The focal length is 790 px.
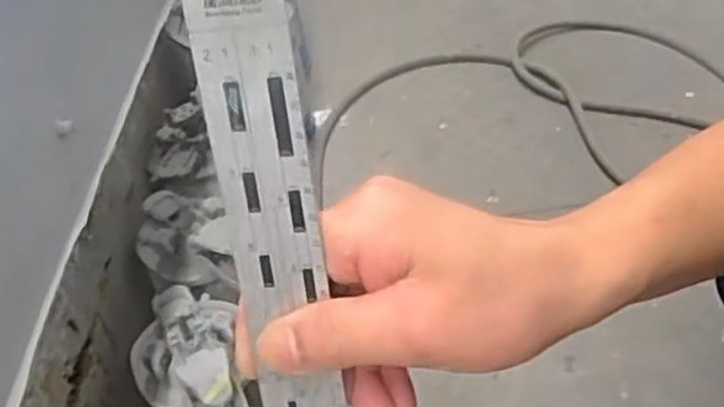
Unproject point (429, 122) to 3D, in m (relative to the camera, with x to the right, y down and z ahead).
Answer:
(0.107, -0.124, 1.197)

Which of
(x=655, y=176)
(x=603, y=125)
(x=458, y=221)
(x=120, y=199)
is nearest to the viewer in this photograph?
(x=458, y=221)

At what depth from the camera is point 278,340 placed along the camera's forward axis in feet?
0.938

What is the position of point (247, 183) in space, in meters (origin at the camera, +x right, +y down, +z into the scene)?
(-0.038, -0.007, 0.273)

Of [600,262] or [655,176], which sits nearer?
[600,262]

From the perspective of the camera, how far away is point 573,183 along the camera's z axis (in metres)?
1.099

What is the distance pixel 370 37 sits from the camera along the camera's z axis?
1398 millimetres

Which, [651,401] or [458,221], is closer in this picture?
[458,221]

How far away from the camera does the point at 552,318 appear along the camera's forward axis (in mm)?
276

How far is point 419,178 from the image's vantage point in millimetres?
1122

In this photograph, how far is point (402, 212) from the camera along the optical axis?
279mm

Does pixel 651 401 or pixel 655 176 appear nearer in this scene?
pixel 655 176

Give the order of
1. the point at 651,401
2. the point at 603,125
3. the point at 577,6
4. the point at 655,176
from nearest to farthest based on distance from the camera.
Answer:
the point at 655,176 → the point at 651,401 → the point at 603,125 → the point at 577,6

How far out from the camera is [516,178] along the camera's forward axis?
3.644 ft

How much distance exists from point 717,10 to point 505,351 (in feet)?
4.253

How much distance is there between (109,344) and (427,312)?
2.057 feet

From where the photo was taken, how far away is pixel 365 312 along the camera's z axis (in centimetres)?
27.3

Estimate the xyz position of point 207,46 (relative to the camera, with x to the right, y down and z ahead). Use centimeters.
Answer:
(-4.8, -5.0, 25.6)

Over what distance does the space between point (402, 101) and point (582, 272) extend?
986mm

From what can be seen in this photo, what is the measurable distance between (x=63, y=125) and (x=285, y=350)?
0.366 meters

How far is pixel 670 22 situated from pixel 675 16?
1.05 inches

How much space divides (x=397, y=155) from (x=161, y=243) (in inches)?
16.79

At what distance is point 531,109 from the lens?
3.959ft
